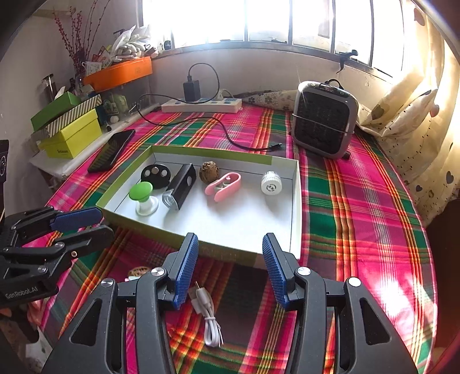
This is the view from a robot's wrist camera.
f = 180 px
Which horizontal direction in the frame leads the small heater to the power strip? -> left
With the power strip as the destination, does the walnut travel closer to the camera or farther from the camera? -> farther
Taking the walnut as the reference point, is the small heater to the right or to the left in the picture? -> right
Horizontally in the image, is the pink clip on the left or the right of the small heater? -> left
The power strip is fixed. To meet it, should the green-capped stand seen at x=141, y=191 go farther from the camera or closer to the camera? Reply with one of those two words. -> farther
